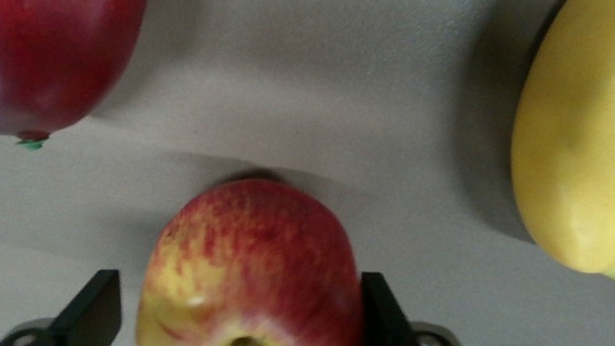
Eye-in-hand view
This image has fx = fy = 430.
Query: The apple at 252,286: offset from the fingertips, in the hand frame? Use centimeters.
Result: 0.7 to the right / 2.6 up / 4.7 back
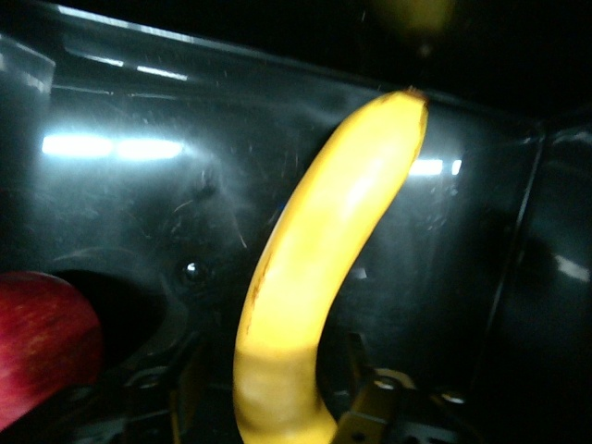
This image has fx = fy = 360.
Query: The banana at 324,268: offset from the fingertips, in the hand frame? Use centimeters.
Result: 2.0 to the right / 4.9 up / 2.7 back
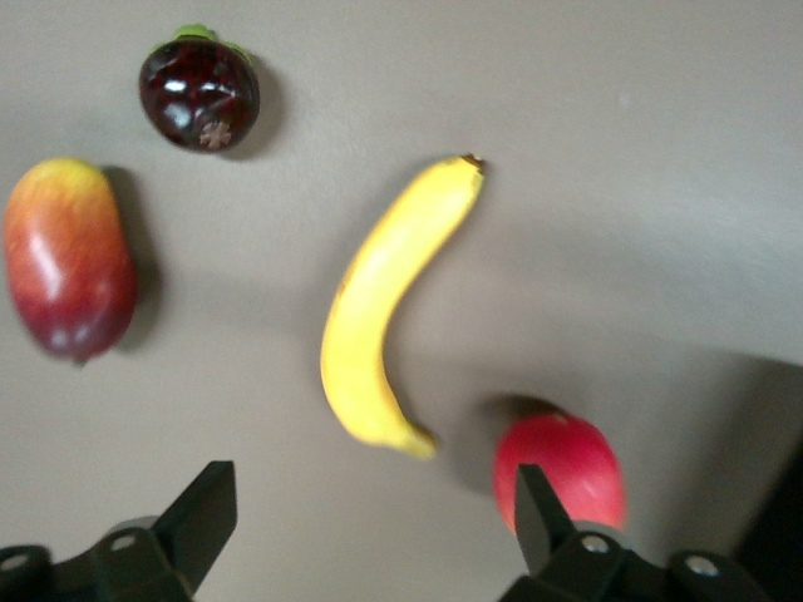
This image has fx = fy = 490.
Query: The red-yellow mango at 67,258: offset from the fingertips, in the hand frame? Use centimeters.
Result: 17.8 to the left / 7.9 up / 11.1 forward
